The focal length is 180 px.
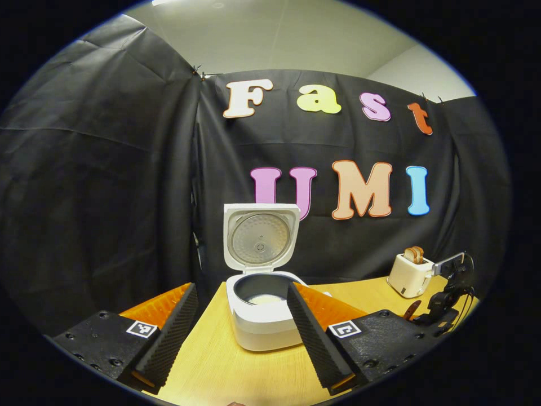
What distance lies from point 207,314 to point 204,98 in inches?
48.67

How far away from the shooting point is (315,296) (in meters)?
0.117

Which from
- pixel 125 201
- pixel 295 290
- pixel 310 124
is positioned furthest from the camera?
pixel 310 124

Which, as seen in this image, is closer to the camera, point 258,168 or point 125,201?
point 125,201

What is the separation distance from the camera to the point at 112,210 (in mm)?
342

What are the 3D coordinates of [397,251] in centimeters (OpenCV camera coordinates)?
(74.3, 30.3, 81.8)

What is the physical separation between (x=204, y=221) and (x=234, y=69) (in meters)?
1.225

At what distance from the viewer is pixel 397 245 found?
819 millimetres

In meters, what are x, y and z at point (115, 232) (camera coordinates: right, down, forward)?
(-0.416, 0.090, 0.350)

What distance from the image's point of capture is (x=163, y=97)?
0.541m

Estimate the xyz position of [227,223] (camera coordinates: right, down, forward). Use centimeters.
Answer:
(-11.9, 6.5, 48.6)

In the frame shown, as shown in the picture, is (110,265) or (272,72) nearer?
(110,265)

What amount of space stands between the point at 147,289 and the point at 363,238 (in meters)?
0.989

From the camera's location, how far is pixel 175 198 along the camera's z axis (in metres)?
0.684

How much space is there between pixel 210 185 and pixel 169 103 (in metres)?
0.515

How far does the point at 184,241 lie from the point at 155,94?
0.732 meters

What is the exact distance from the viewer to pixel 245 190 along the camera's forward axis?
2.885ft

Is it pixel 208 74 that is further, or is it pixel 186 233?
pixel 208 74

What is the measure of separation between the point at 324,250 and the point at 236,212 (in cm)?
57.3

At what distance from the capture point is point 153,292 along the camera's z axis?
468 millimetres

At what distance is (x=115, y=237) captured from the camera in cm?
34.7

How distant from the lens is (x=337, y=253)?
0.849 meters

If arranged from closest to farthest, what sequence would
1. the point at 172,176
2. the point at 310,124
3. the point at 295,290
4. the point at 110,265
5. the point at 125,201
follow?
the point at 295,290 < the point at 110,265 < the point at 125,201 < the point at 172,176 < the point at 310,124
